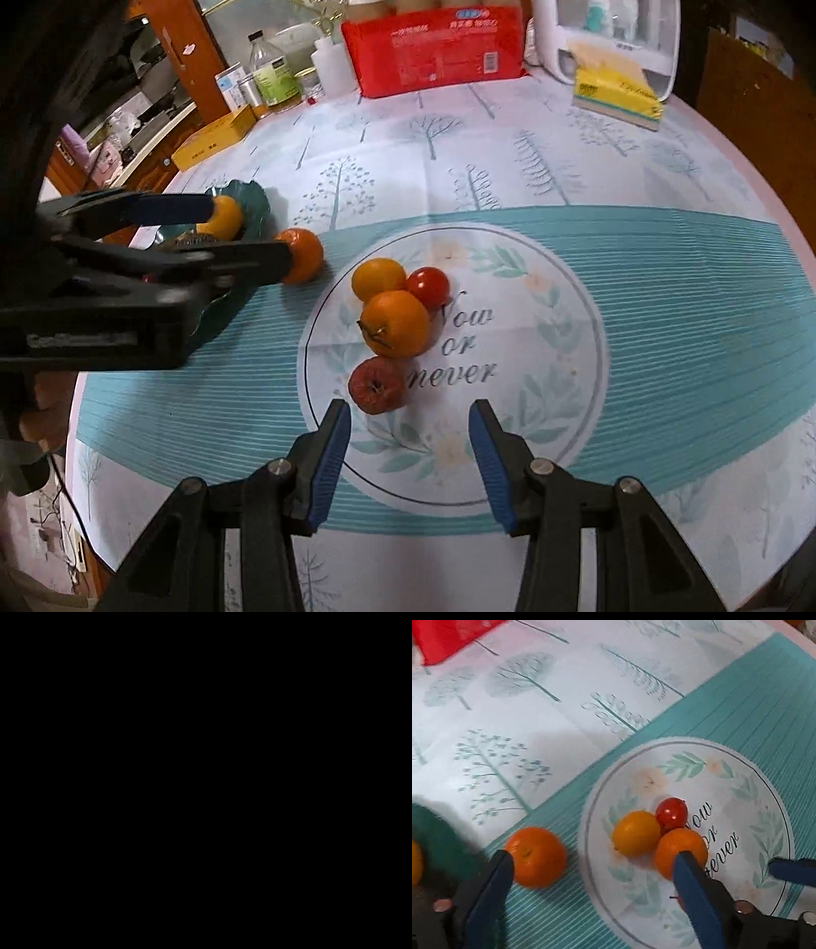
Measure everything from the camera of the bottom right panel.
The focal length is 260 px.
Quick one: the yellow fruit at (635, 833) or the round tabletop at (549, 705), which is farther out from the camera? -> the round tabletop
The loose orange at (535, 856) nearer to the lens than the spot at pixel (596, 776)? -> yep
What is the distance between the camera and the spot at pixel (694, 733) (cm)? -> 25.2 centimeters
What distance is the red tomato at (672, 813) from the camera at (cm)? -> 18.8 centimeters
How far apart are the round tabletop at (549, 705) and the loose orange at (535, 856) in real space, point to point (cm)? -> 17.1 centimeters
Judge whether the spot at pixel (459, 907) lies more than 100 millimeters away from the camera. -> nope
